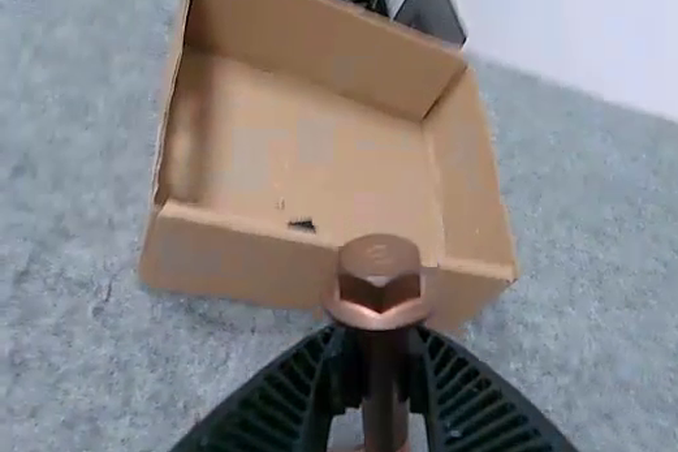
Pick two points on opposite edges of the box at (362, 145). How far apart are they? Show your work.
True size ≈ 20.2 cm
Edges: (165, 117), (494, 165)
Size in pixels = √((494 - 165)² + (165 - 117)²) = 332 px
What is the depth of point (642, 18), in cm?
73.6
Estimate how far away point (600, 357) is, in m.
0.406
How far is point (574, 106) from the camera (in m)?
0.597
